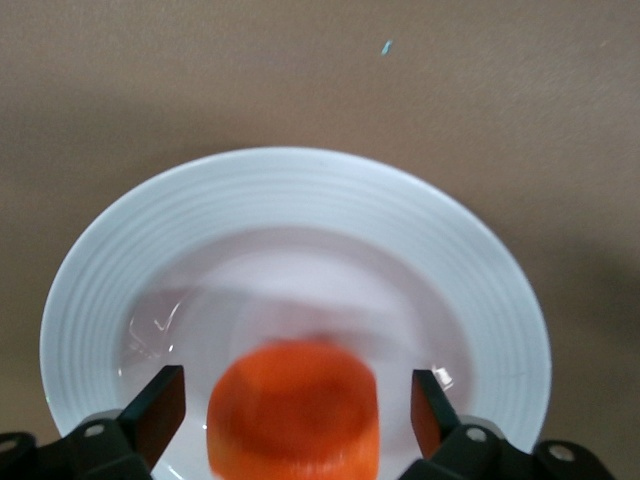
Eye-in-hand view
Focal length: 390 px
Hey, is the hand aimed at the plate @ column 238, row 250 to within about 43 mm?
nope

